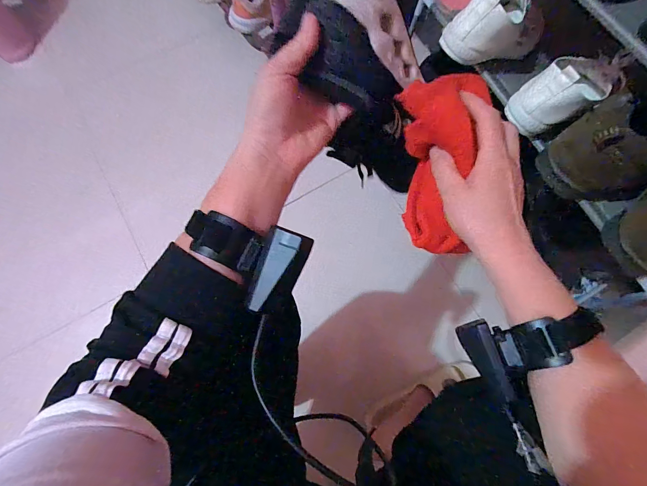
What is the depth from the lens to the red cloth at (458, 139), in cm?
32.7
